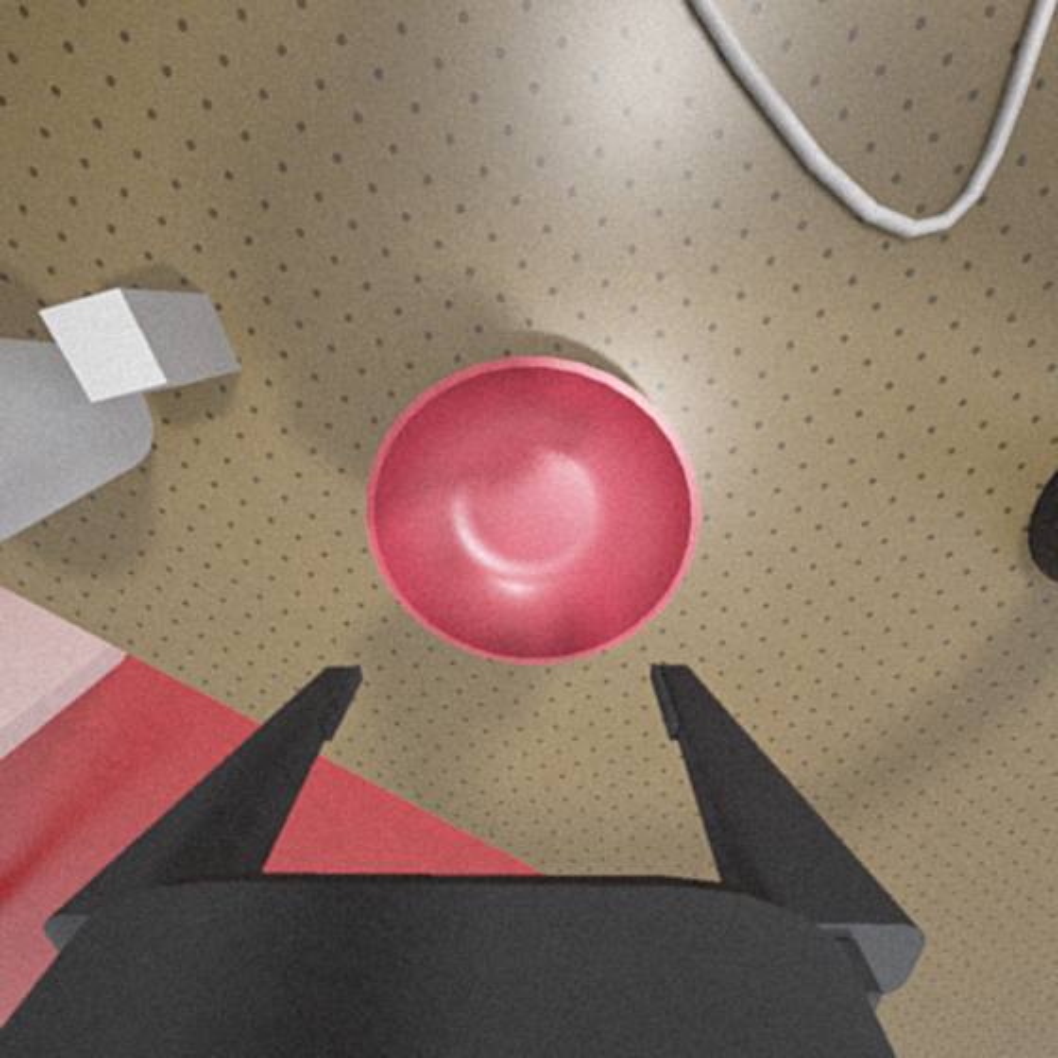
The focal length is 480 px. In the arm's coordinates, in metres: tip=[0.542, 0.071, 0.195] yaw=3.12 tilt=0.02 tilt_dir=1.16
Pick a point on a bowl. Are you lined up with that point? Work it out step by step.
Bowl: at (533, 511)
Spot straight below the gripper: (524, 502)
Error right in the image ≈ 0.005 m
Error up in the image ≈ -0.004 m
Image right, in the arm's axes = (cos(yaw), sin(yaw)) = (cos(3.12), sin(3.12)) = (-1.000, 0.022)
Image up, in the arm's axes = (-sin(yaw), cos(yaw)) = (-0.022, -1.000)
Move = error right × image right + error up × image up = 0.005 × (-1.000, 0.022) + (-0.004) × (-0.022, -1.000) = (-0.005, 0.004) m
New position = tip + move = (0.542, 0.071) + (-0.005, 0.004) = (0.537, 0.075) m
Distance to move = √((-0.005)² + 0.004²) = 0.006 m
Lined up (within 0.02 m)? 0.006 < 0.02, so yes
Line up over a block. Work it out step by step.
Block: at (140, 341)
Spot straight below the gripper: (524, 502)
Error right in the image ≈ -0.121 m
Error up in the image ≈ 0.072 m
Image right, in the arm's axes = (cos(yaw), sin(yaw)) = (cos(3.12), sin(3.12)) = (-1.000, 0.022)
Image up, in the arm's axes = (-sin(yaw), cos(yaw)) = (-0.022, -1.000)
Move = error right × image right + error up × image up = -0.121 × (-1.000, 0.022) + 0.072 × (-0.022, -1.000) = (0.119, -0.075) m
New position = tip + move = (0.542, 0.071) + (0.119, -0.075) = (0.661, -0.004) m
Distance to move = √(0.119² + (-0.075)²) = 0.141 m
Lined up already (within 0.02 m)? 0.141 ≥ 0.02, so no
